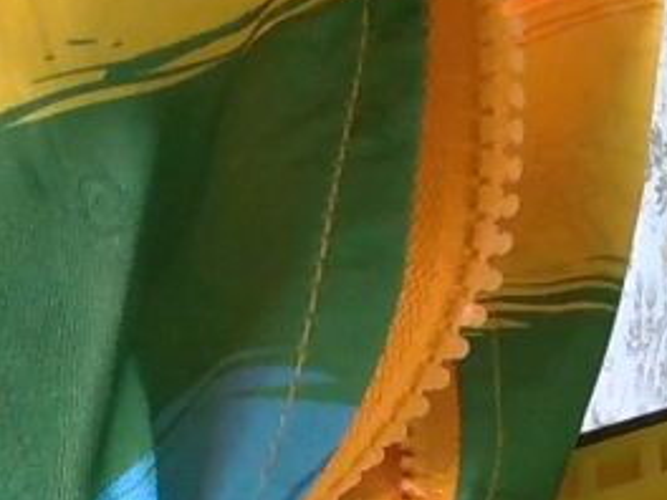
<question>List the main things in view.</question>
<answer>multicoloured fabric, orange zipper</answer>
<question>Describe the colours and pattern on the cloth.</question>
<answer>It has large areas of green, yellow and blue with brushstroke-like streaks where the colours meet.</answer>
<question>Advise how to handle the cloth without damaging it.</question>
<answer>Grip a fold gently, don't yank the teeth</answer>
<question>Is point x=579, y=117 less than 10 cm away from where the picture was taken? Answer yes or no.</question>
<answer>No</answer>
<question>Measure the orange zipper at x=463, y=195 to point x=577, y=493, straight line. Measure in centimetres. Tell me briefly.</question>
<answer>Around 6.2 cm, point to point.</answer>
